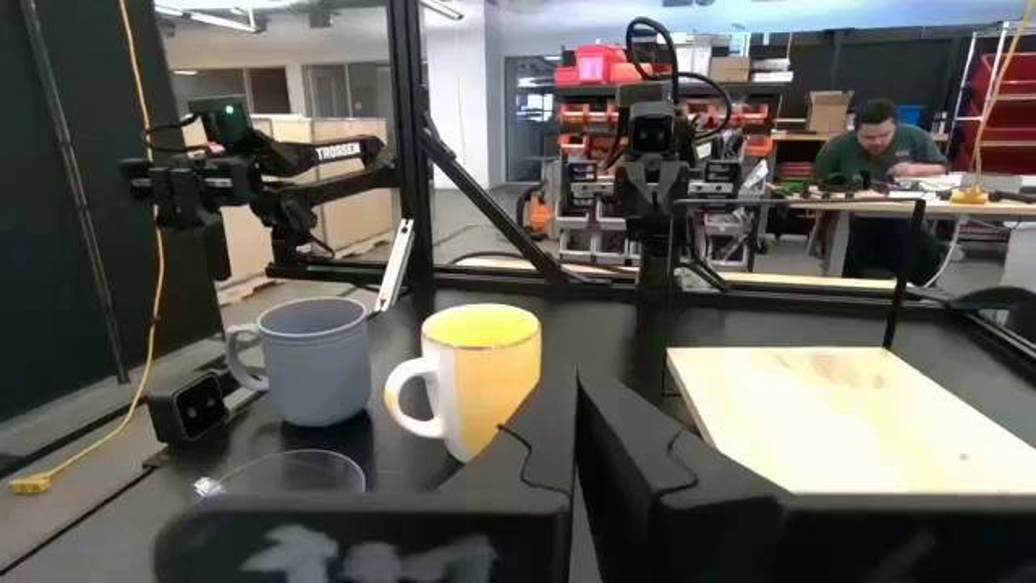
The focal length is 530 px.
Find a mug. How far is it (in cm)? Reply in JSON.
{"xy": [476, 366], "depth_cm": 34.5}
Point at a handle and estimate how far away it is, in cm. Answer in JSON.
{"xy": [418, 366], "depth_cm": 36.1}
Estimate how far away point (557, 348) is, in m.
0.592
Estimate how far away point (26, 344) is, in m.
1.794
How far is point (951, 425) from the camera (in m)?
0.357
